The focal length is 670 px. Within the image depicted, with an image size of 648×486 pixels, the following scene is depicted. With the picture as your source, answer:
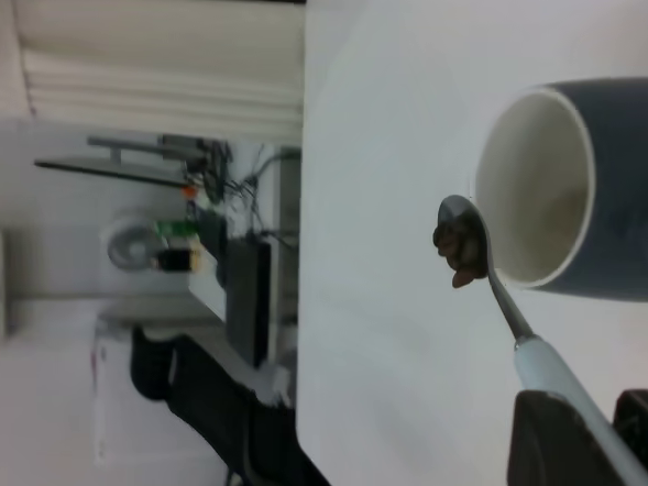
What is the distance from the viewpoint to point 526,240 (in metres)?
0.278

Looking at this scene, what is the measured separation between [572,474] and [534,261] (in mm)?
185

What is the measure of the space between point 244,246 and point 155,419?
142.6cm

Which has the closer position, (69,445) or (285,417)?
(285,417)

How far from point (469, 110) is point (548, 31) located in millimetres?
88

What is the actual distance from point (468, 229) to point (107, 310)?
8.094 ft

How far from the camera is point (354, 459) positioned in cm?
66.5

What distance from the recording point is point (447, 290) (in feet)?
1.601

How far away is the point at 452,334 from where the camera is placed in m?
0.481

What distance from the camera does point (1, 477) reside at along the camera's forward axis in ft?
8.017

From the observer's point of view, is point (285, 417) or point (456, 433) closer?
point (456, 433)

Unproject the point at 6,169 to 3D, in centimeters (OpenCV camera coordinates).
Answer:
(-110.1, -25.3, 234.3)

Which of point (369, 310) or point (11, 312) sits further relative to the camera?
point (11, 312)

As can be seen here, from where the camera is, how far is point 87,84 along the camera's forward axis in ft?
2.493

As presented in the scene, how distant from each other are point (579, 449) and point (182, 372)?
65.02 inches

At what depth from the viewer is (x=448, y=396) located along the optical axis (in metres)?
0.488

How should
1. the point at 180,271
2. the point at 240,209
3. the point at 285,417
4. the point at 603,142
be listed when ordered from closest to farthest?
1. the point at 603,142
2. the point at 285,417
3. the point at 240,209
4. the point at 180,271

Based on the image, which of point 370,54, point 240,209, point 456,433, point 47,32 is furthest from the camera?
point 240,209

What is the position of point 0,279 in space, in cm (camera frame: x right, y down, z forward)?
(-112.2, 12.9, 234.0)

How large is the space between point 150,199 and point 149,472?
3.479 feet

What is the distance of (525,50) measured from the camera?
1.313 ft

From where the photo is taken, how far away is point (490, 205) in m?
0.284

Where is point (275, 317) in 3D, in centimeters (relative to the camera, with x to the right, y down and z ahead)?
(-9.2, 14.1, 126.1)
